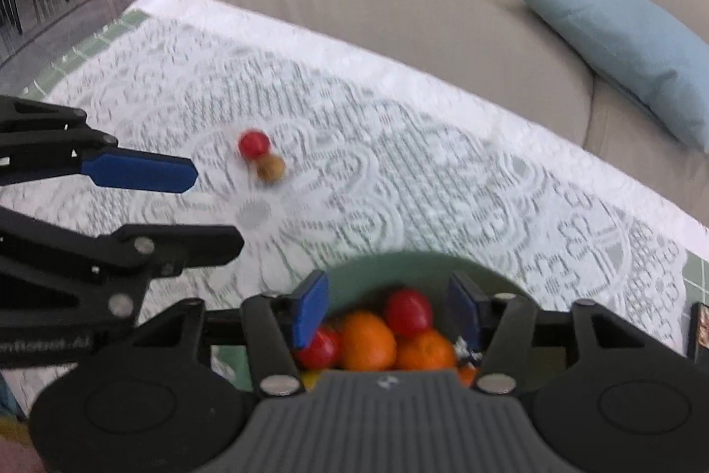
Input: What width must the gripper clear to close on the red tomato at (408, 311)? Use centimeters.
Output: roughly 3.1 centimeters
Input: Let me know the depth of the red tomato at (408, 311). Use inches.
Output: The depth is 8.9 inches.
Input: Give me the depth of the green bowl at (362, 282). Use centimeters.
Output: 22.9 centimeters.
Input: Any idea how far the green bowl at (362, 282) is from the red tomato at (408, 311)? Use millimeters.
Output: It comes to 35 millimeters.
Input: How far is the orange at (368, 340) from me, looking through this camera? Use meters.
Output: Close to 0.220 meters.
